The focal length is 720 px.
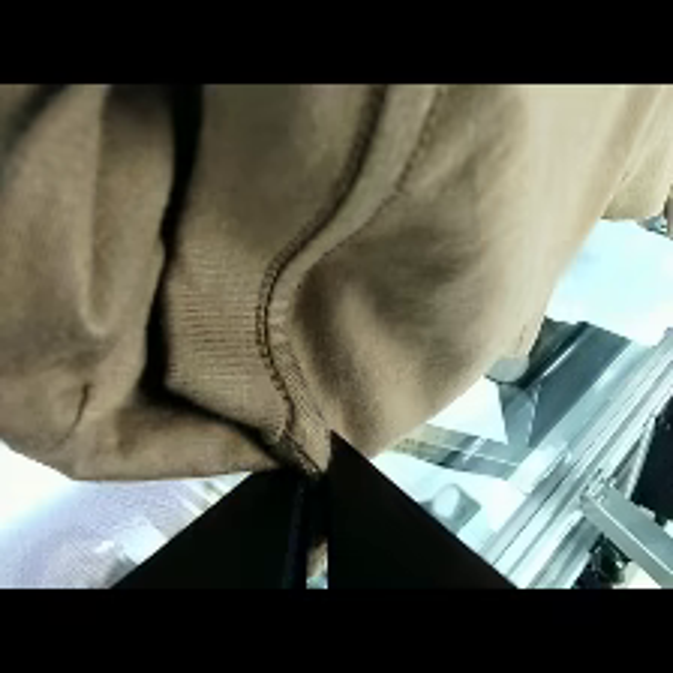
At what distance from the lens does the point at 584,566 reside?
0.648 meters

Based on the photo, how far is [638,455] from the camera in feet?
2.019

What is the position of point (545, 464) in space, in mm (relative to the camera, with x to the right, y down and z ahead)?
(155, 78, 481)

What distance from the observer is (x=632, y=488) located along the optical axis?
649 mm

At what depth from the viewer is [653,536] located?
0.491 m

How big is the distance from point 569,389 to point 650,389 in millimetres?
183

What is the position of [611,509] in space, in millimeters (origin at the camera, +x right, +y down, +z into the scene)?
(211, 114, 510)

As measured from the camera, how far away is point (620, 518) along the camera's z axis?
0.504 m

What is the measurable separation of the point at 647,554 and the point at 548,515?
0.067m

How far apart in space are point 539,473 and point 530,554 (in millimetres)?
73

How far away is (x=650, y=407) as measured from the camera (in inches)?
23.33

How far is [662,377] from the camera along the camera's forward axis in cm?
62.1

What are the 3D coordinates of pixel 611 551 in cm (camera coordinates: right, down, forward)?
(26.7, 18.3, 64.7)

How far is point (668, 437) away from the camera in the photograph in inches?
24.51

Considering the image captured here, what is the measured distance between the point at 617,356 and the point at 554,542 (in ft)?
0.457

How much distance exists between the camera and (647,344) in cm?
56.1
